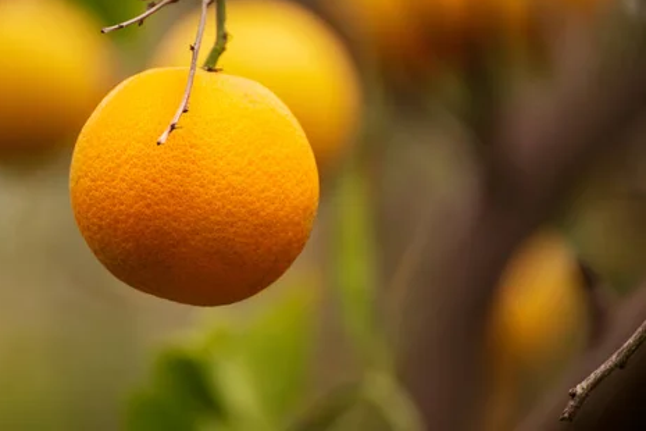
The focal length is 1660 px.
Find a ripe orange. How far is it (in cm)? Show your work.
Pixel: (195, 188)
Edges: (75, 149), (311, 224)
Apparent span = sqrt((311 - 75)**2 + (224 - 149)**2) = 248 px
Real span ~ 7.4 cm
Depth = focal length * real span / apparent span = 1660 * 7.4 / 248 = 49.5 cm
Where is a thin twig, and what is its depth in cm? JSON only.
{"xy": [193, 60], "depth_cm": 48.8}
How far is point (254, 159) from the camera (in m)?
0.500
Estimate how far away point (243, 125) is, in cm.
50.2
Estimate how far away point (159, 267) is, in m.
0.497
